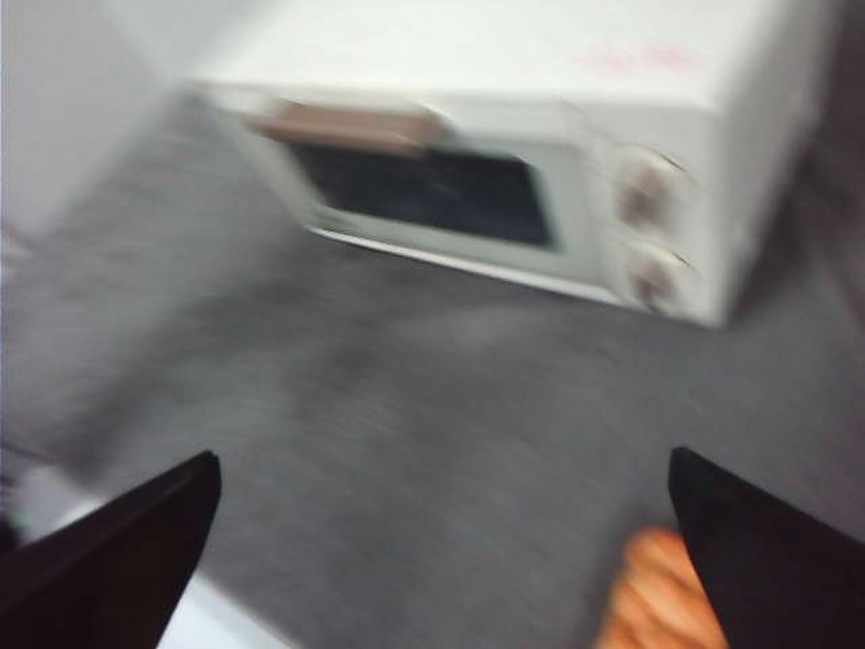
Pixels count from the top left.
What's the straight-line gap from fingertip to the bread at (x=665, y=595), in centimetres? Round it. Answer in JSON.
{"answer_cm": 23}

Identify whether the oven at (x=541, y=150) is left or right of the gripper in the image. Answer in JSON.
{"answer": "right"}

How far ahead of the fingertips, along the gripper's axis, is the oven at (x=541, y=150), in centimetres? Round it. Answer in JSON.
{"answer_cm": 22}

